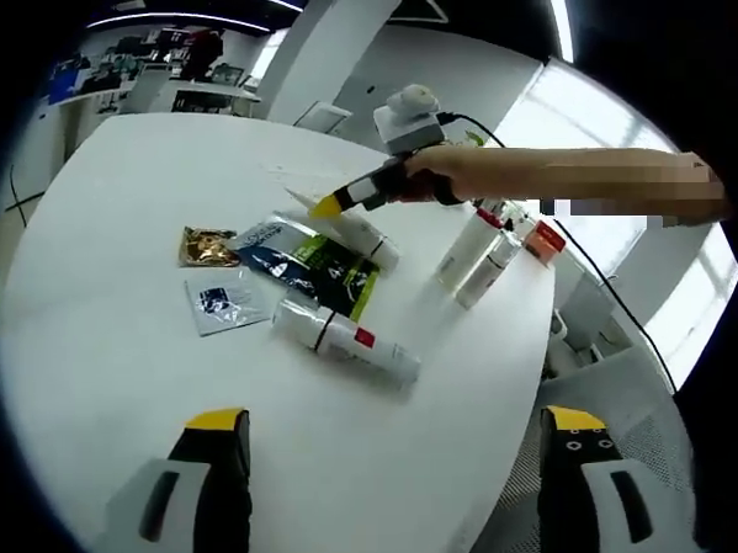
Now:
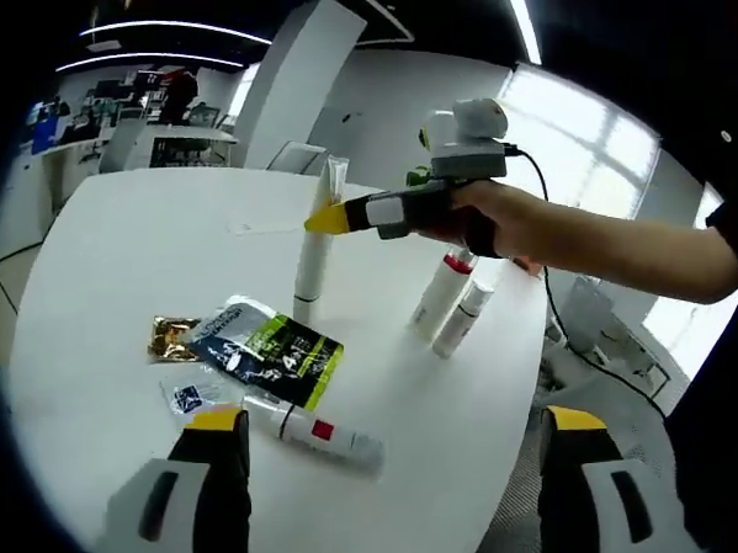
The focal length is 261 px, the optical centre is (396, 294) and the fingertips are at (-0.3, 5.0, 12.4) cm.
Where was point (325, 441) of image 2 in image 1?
[368, 348]
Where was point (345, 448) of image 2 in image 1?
[386, 358]
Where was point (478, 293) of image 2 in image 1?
[508, 246]
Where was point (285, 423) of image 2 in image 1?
[324, 330]
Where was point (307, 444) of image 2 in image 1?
[346, 351]
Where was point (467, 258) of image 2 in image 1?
[496, 213]
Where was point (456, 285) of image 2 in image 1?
[486, 237]
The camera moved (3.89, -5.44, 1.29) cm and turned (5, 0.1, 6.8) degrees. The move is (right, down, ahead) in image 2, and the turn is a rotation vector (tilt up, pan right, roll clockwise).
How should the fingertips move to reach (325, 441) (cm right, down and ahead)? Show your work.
In image 1: (368, 348)
Lens distortion: too large to triangulate
Depth by eye ≈ 17.5 cm
Right of the camera ≈ -5.5 cm
Down from the camera ≈ 11.5 cm
From the fingertips = (right, down, depth) - fingertips = (-5.5, 11.5, 17.5) - (-0.3, 5.0, 12.4) = (-5.2, 6.5, 5.1) cm
Between the fingers? no
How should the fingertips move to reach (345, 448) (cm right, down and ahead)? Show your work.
In image 1: (386, 358)
Lens distortion: too large to triangulate
Depth by eye ≈ 17.8 cm
Right of the camera ≈ -4.0 cm
Down from the camera ≈ 12.2 cm
From the fingertips = (right, down, depth) - fingertips = (-4.0, 12.2, 17.8) - (-0.3, 5.0, 12.4) = (-3.7, 7.2, 5.4) cm
Between the fingers? no
